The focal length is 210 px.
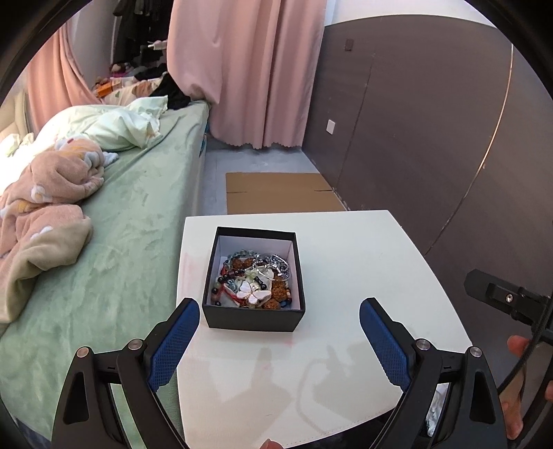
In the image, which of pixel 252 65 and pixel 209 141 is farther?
pixel 209 141

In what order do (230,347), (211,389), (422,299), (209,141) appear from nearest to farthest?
(211,389) → (230,347) → (422,299) → (209,141)

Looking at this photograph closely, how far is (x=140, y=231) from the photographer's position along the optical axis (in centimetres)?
31.3

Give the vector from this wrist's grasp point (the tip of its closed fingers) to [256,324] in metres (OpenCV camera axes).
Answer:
(-0.023, 0.056, 0.086)

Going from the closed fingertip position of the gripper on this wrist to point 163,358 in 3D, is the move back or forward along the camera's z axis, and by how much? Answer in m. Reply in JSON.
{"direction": "back", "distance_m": 0.066}

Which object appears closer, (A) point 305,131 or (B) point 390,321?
(B) point 390,321

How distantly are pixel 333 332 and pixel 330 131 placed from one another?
134.9cm

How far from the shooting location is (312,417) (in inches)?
6.50

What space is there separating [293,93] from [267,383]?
164.5 centimetres

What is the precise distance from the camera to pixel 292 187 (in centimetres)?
130.1

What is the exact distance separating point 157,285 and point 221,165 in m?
1.310

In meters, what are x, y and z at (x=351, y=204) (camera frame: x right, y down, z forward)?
(0.417, -0.205, 1.147)

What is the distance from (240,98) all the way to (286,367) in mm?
1568

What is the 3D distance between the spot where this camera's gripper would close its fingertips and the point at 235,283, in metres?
0.126

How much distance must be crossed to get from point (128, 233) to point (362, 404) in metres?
0.430

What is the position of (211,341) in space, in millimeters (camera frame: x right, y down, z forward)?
(-77, 115, 215)

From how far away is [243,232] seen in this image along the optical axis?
273 mm

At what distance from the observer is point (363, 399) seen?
18.0 cm

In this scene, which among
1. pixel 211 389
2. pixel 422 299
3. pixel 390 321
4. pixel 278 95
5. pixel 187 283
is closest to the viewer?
pixel 390 321

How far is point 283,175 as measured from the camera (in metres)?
1.388

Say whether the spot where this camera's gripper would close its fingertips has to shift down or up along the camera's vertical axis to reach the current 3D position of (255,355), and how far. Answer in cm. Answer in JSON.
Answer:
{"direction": "down", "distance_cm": 9.4}

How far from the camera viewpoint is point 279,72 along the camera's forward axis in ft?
3.748

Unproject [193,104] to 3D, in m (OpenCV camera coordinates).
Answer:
(-0.529, -0.849, 1.054)

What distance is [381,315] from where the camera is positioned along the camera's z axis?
3.46 inches

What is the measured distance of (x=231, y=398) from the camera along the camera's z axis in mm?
172

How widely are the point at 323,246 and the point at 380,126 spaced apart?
0.825 meters

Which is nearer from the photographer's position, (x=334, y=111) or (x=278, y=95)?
(x=334, y=111)
